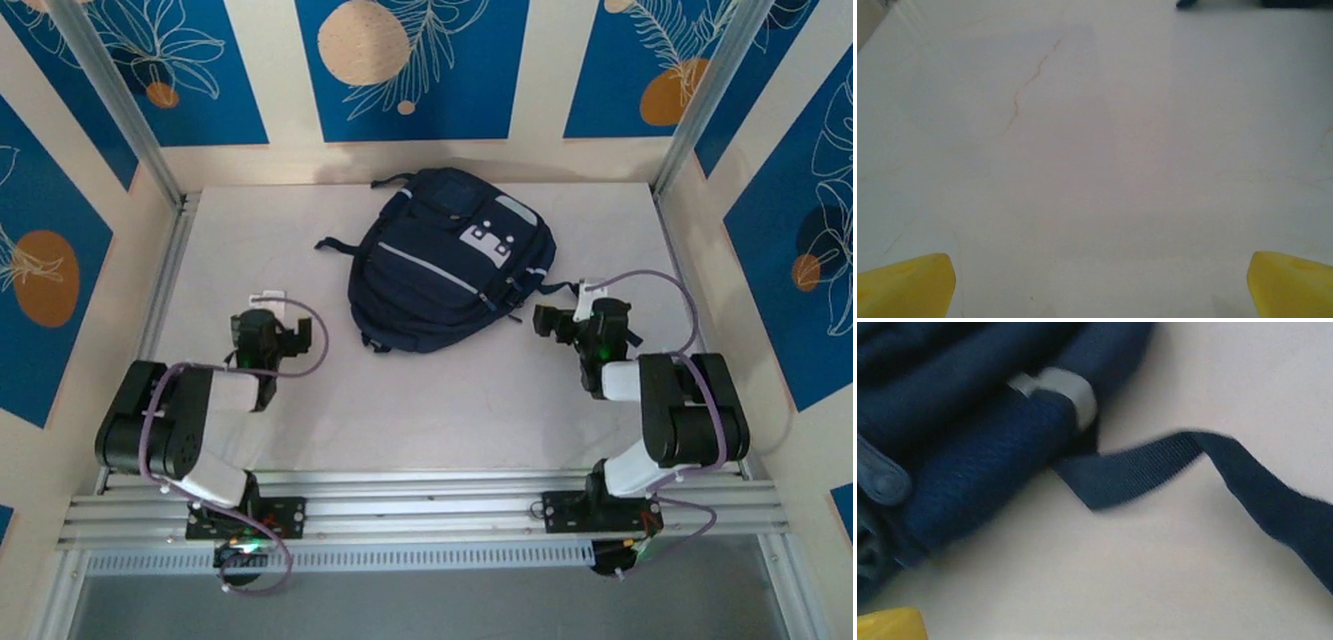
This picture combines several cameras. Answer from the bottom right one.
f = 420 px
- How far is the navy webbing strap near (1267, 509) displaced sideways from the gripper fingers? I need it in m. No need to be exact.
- right by 0.04 meters
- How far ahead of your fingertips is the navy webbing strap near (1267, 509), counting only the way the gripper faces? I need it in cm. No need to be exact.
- 5 centimeters
